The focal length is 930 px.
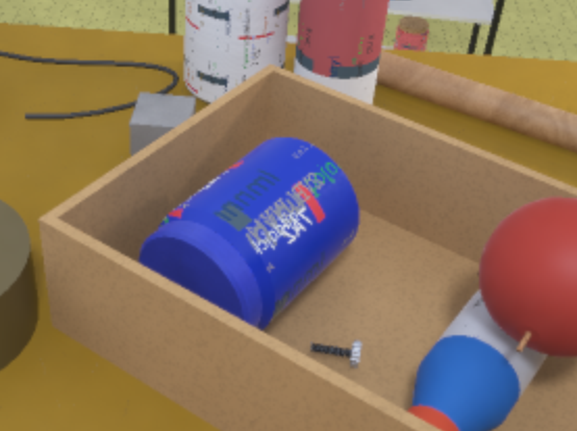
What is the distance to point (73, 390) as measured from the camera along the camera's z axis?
0.46 meters

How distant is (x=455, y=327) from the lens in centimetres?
45.9

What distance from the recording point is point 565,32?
2.78m

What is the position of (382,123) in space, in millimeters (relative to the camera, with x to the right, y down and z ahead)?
(55, -54, 551)

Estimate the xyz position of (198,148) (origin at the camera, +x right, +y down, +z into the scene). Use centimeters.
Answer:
(-5.3, -3.9, 54.1)

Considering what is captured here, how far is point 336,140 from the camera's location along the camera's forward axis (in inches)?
22.73

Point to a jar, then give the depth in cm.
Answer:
(259,230), 45.7 cm

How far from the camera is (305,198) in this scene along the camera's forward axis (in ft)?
1.58

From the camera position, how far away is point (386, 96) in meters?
0.71

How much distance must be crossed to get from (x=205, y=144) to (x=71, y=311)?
131mm

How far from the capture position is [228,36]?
0.64 m

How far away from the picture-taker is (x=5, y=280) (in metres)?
0.45
